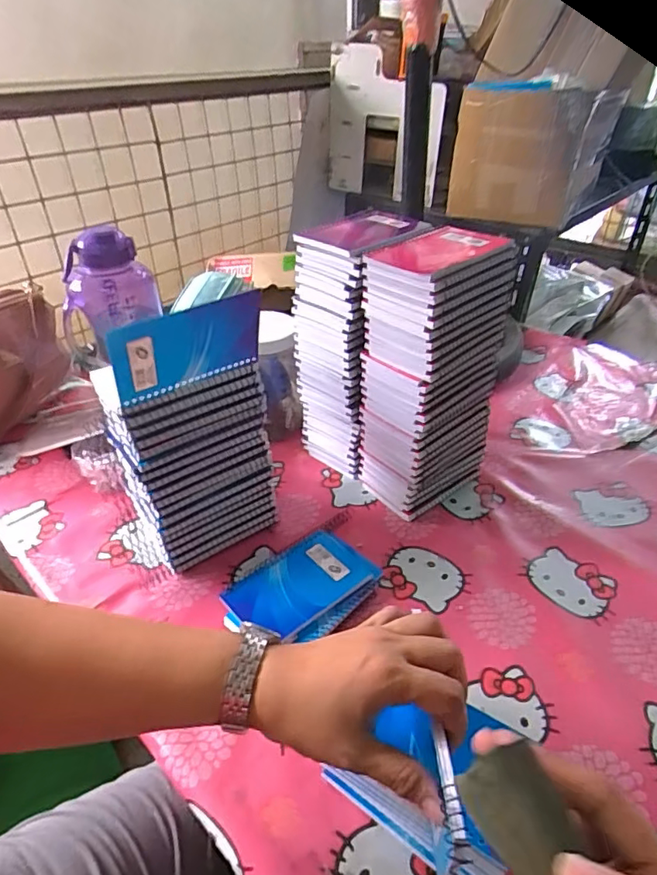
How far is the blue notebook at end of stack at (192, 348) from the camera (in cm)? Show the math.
Endpoints: (111, 366), (259, 325)
Physical span: about 12.7 cm
Apparent span = sqrt((259 - 111)^2 + (366 - 325)^2) = 154 px
Focal length: about 530 px
Depth = focal length * physical span / apparent span = 530 * 12.7 / 154 = 43.7 cm
